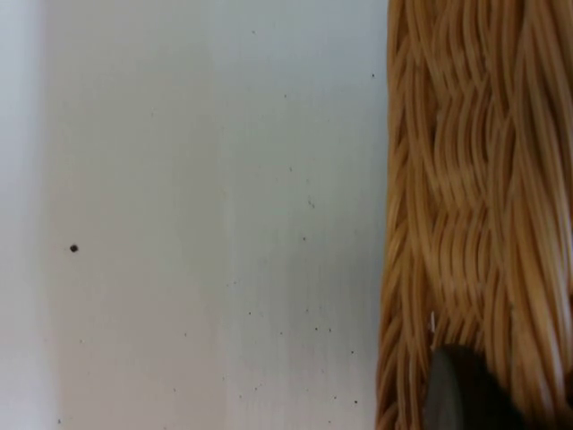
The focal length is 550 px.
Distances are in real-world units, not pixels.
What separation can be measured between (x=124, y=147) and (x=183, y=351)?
73 mm

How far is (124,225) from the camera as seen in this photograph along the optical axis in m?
0.186

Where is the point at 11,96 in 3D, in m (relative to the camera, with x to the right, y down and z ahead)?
(-0.086, -0.040, 0.171)

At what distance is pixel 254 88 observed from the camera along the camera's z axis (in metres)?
0.205

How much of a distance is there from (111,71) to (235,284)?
8.4cm

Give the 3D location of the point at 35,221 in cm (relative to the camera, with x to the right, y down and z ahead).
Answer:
(-7.9, -0.1, 17.2)

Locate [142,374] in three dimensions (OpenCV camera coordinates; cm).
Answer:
(-4.9, 5.0, 18.6)

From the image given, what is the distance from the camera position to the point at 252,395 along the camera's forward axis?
0.646ft

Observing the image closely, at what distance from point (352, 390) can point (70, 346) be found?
10.8 cm

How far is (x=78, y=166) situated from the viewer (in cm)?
18.0

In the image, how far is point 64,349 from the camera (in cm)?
17.4

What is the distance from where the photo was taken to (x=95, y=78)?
0.605 ft

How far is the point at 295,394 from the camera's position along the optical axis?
0.206m

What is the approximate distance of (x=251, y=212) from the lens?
20.1cm

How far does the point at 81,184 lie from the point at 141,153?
0.074 ft

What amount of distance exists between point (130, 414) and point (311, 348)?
0.068m

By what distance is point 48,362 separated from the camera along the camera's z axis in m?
0.171
